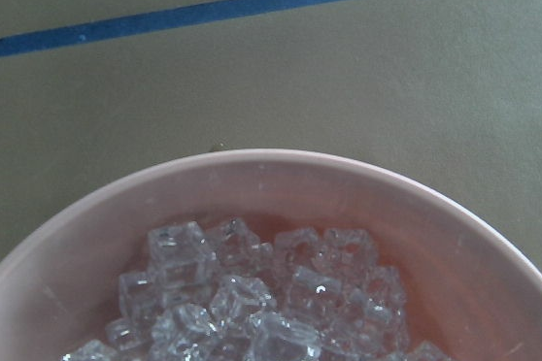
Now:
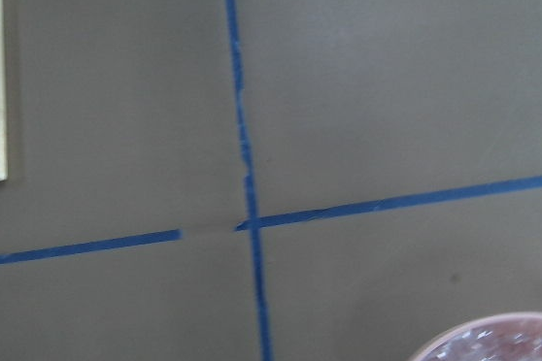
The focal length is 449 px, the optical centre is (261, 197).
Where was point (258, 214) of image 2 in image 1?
out of view
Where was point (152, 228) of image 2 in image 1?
out of view
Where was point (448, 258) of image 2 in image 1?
[207, 117]
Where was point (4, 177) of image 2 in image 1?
out of view
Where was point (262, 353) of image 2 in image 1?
out of view
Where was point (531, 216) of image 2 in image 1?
[345, 42]
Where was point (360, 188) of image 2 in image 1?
[59, 0]
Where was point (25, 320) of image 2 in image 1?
out of view
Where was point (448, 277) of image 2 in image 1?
[206, 149]
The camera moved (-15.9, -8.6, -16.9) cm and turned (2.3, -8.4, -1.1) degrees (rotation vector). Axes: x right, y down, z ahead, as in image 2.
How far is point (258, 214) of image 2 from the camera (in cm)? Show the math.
Same point in image 1: out of view, so can't triangulate
Depth by eye ≈ 42.8 cm
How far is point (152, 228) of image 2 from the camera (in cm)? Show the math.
Same point in image 1: out of view, so can't triangulate
Depth by eye ≈ 44.2 cm
